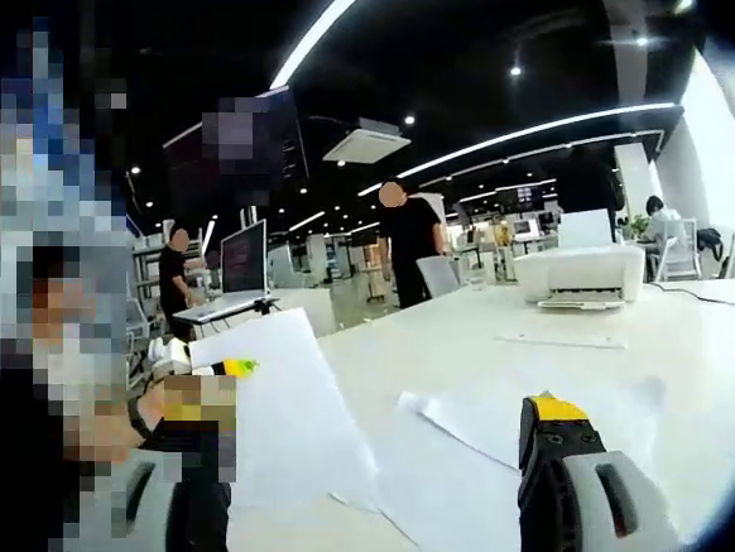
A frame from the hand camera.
Check whether the distance from the camera to the monitor at pixel column 244, row 259 is below 200 centimetres. (Y/N)
Answer: Y
Is the separation between the white printer at pixel column 579, row 274 and the camera under 39 centimetres? (Y/N)
Answer: N
Distance from camera: which is greater, the dark overhead screen at pixel column 241, row 144 or the long white table at pixel column 448, row 340?
Answer: dark overhead screen
Need depth of the point at column 341, row 231 from the camera. Answer in cm. Digits only.
Answer: 533
The point at column 520, row 382 or the point at column 287, row 457: which one is nearer the camera?
Answer: point at column 287, row 457
So how far away from us is the point at column 531, row 198 in this picture (cm)? Digits only.
Answer: 272
Distance from the white printer at pixel column 579, row 274 to the long white table at pixel column 448, row 340 (cm)? Digits only.
Answer: 45
Roughly how far is the monitor at pixel column 244, row 259 from the dark overhead screen at pixel column 241, row 144 in the actual scene (cm)? Digits only.
Answer: 41
